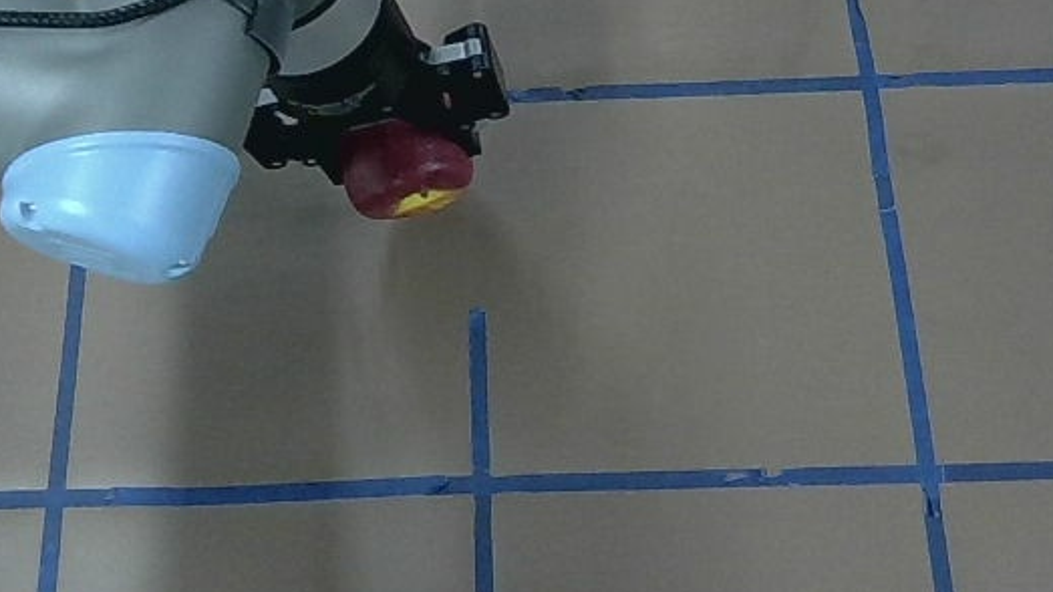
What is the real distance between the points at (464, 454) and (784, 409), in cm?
18.3
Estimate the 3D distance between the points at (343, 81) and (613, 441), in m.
0.29
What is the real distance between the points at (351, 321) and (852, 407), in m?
0.29
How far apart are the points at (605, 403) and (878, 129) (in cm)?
24.2
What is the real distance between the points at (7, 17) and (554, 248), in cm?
41.3
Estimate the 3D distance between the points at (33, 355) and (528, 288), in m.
0.29
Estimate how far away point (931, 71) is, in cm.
87.3
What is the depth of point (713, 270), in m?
0.83
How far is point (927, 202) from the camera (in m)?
0.84
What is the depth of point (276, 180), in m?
0.87
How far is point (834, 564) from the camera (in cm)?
75.7
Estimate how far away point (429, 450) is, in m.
0.80
